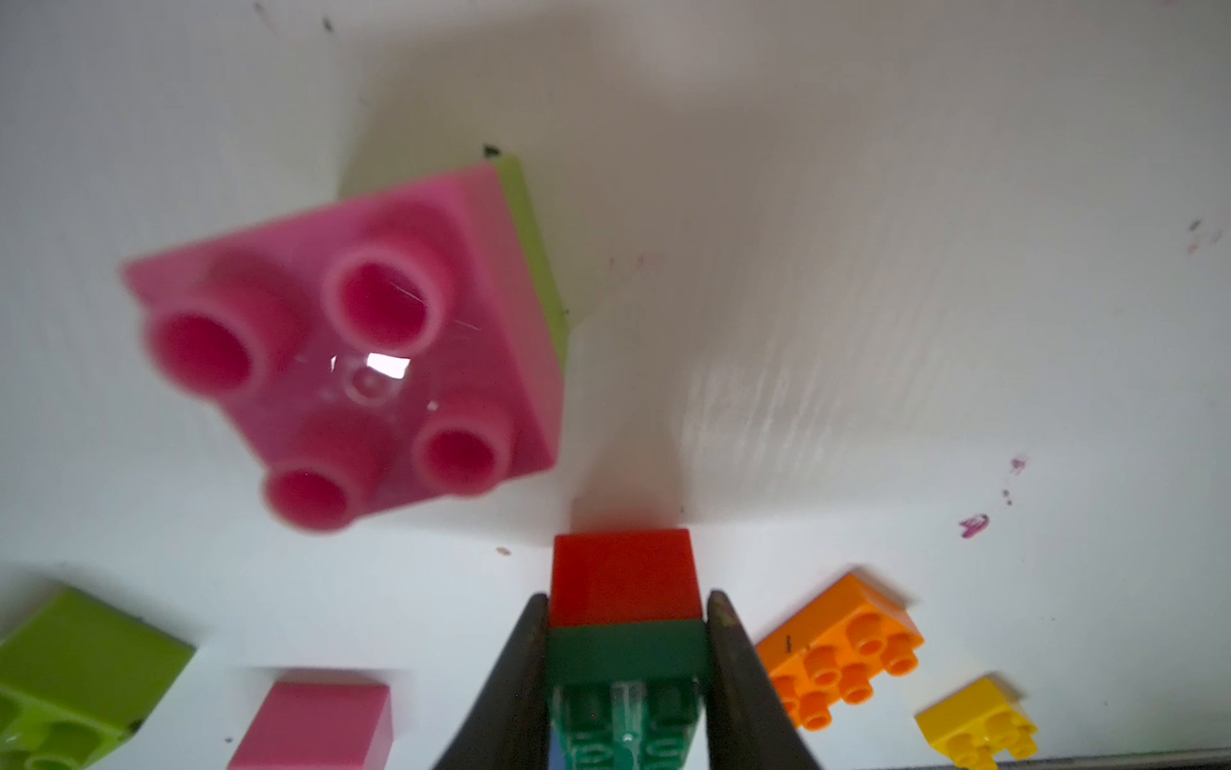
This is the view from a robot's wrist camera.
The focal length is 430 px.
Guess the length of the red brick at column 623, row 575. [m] around 0.03 m
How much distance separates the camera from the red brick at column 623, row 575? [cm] around 9 cm
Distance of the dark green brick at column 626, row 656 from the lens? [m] around 0.08 m
